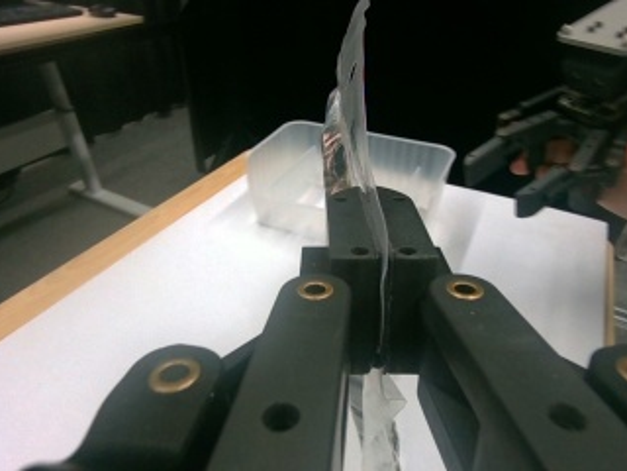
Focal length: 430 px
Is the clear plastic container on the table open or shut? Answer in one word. Open
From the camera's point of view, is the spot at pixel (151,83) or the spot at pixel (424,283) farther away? the spot at pixel (151,83)
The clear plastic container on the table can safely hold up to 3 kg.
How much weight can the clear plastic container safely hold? Up to 3 kg.
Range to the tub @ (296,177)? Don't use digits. fifty-eight centimetres
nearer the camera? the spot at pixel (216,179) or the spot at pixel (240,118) the spot at pixel (216,179)
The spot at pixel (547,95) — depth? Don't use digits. thirty-four centimetres
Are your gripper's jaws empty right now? No, they are holding a thin plastic packet.
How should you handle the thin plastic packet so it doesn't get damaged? Grip it gently without tearing it.
